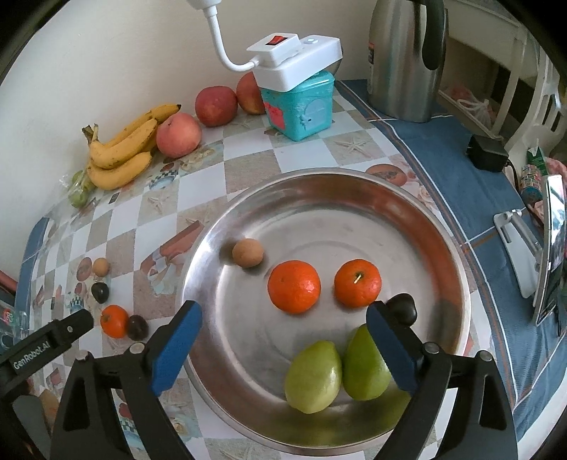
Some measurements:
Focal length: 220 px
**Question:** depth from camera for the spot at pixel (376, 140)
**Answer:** roughly 25.1 centimeters

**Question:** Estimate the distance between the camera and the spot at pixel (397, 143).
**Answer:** roughly 24.5 centimeters

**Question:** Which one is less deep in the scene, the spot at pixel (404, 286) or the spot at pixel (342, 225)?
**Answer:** the spot at pixel (404, 286)

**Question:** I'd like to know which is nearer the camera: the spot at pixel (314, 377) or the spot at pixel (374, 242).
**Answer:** the spot at pixel (314, 377)

